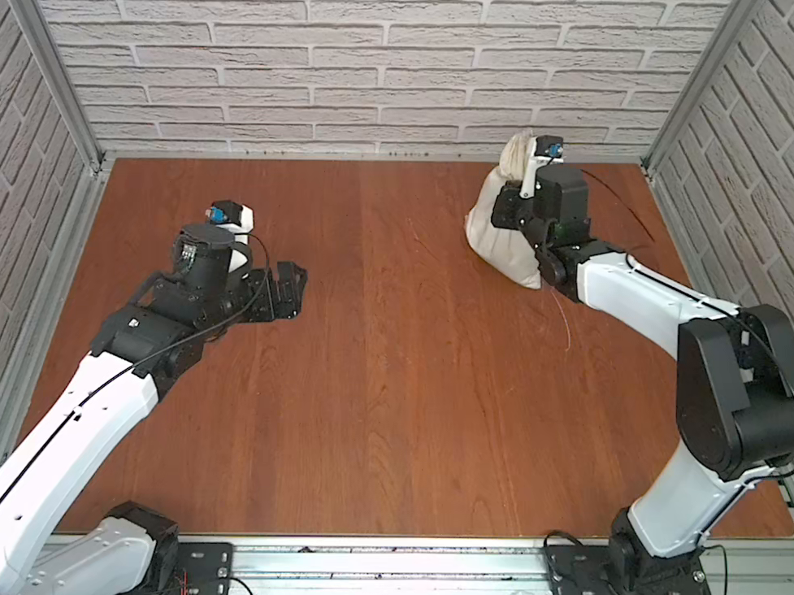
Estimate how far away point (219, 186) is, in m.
1.195
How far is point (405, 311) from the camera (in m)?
1.006
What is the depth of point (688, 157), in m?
1.165
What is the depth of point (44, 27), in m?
1.017
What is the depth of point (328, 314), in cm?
100.0
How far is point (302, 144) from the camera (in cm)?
125.3
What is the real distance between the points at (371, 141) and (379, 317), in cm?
41.0
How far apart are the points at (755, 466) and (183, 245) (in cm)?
55.6
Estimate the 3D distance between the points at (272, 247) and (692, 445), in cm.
73.2
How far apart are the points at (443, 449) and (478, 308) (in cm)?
24.7
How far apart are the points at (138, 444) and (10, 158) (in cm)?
50.7
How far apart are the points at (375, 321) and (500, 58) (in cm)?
53.2
